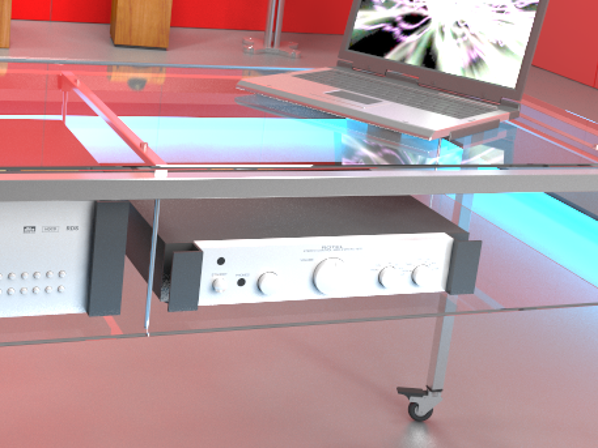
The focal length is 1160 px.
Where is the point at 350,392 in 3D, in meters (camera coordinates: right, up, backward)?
(0.10, -0.34, -2.39)

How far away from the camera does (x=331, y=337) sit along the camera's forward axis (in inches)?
104

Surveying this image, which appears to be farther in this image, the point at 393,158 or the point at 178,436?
the point at 178,436

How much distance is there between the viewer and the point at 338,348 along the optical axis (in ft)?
8.48

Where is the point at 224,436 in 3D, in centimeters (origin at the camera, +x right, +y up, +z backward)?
(-14, -39, -215)

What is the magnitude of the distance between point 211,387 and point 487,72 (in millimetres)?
915

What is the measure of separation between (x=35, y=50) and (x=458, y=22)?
2610mm

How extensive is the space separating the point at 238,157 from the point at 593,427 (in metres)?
1.28

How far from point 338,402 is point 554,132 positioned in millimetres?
843

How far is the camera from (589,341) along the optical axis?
9.15 feet

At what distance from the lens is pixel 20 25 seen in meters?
4.55

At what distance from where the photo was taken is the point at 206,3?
4959mm

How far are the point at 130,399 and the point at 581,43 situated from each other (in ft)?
10.2

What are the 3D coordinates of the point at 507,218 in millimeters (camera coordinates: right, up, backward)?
(658, 18, -3673)

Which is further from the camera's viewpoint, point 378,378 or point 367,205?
point 378,378

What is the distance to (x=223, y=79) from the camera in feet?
5.96

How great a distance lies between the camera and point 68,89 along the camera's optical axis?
1.62 m

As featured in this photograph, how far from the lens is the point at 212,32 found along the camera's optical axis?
4938 millimetres

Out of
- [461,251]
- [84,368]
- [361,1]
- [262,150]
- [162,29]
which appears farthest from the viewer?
[162,29]

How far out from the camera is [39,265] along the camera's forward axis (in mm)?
1341

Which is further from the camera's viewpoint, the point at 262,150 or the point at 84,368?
the point at 84,368

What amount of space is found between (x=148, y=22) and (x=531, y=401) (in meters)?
2.45

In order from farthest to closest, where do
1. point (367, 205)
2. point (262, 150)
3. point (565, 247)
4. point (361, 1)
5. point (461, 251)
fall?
point (565, 247) > point (361, 1) > point (367, 205) > point (461, 251) > point (262, 150)
